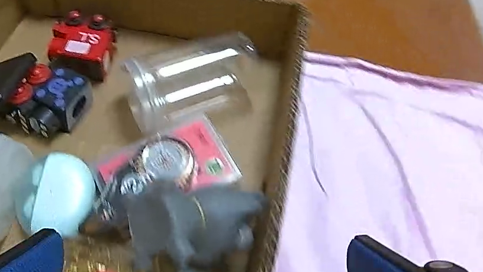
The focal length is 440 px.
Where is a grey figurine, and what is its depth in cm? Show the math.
Position in the image: (197, 226)
Endpoints: (129, 226), (249, 224)
Span in pixels = √((249 − 129)² + (226 − 224)²) = 120 px
Actual span ≈ 6.2 cm
Distance from the camera = focal length × actual span ÷ span in pixels = 440 × 6.2 ÷ 120 = 22.7 cm
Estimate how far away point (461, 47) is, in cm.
40.7
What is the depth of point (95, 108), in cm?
32.2
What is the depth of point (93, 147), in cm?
30.4
